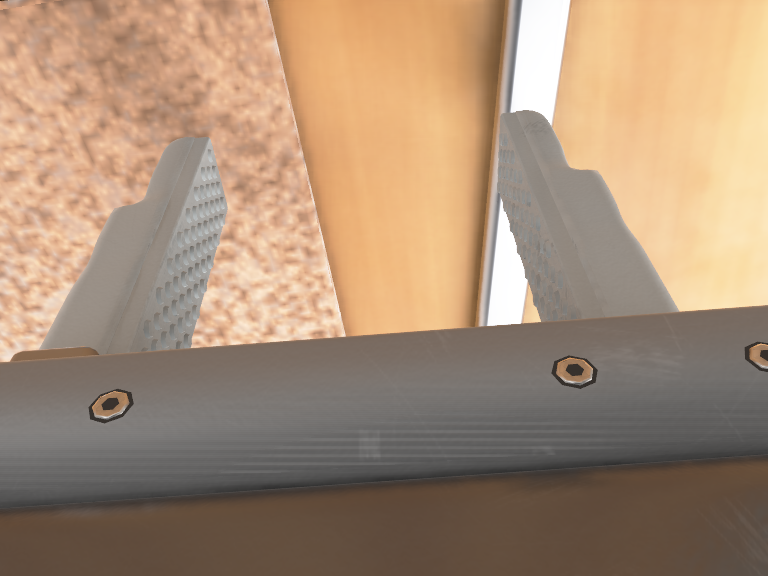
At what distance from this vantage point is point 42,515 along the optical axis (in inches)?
2.47

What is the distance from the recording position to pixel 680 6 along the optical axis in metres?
0.161

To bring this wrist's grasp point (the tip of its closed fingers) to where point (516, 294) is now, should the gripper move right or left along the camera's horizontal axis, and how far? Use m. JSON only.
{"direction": "right", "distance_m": 0.046}

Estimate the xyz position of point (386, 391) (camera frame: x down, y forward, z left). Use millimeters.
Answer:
(11, 72, 0)

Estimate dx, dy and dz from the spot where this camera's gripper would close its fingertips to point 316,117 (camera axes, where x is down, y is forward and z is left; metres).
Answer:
(-0.014, 0.014, 0.012)

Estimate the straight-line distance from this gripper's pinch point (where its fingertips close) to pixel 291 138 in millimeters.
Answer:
22

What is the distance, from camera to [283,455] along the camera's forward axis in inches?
2.62

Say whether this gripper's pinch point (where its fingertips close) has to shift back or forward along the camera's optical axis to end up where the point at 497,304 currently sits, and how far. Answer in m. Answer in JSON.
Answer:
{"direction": "forward", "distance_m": 0.046}

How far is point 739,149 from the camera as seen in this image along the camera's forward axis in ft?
0.608

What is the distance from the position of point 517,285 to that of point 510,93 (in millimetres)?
61

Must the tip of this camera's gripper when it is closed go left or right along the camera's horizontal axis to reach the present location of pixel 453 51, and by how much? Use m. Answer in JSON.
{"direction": "right", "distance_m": 0.023}

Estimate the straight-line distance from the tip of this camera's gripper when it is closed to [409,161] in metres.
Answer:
0.027

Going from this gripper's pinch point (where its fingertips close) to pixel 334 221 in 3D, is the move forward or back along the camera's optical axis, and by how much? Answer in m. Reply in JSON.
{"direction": "forward", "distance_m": 0.034}

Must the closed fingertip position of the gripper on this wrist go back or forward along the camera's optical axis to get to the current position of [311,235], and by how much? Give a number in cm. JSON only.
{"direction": "forward", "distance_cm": 3.0}

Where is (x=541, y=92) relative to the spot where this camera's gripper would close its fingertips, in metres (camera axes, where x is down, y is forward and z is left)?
(-0.018, 0.004, -0.045)

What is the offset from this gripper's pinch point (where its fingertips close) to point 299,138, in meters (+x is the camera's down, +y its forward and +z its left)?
(-0.009, 0.014, 0.016)

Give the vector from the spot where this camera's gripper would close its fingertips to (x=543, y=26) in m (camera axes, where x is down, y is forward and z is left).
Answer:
(-0.030, -0.006, -0.043)

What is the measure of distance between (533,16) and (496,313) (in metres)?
0.090

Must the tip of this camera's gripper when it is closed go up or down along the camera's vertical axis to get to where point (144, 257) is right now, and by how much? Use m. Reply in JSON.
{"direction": "down", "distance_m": 0.025}
